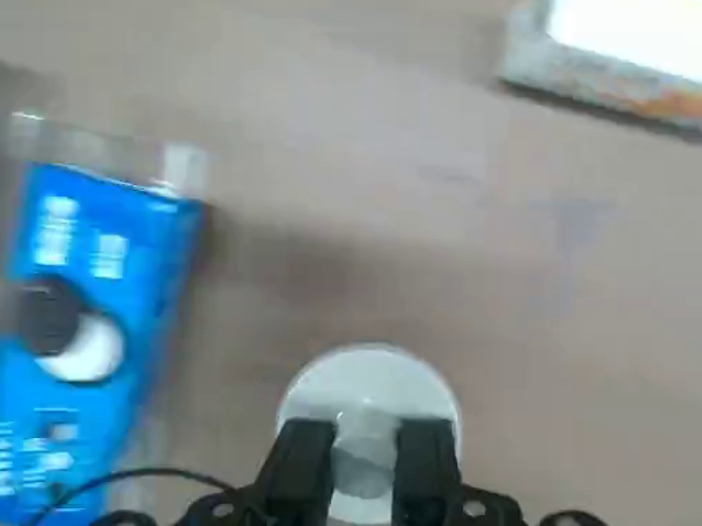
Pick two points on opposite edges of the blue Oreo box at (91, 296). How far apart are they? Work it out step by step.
Physical size ~ 16.0 cm
Endpoints: (46, 504), (117, 182)
Apparent size = sqrt((117 - 46)**2 + (504 - 182)**2) = 330 px
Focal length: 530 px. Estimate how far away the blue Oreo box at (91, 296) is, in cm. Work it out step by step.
Distance = focal length * physical size / apparent size = 530 * 16.0 / 330 = 25.7 cm
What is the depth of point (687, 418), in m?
0.376
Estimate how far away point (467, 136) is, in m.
0.329
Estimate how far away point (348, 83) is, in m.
0.317
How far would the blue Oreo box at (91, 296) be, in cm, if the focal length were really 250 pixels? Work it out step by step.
Distance = focal length * physical size / apparent size = 250 * 16.0 / 330 = 12.1 cm
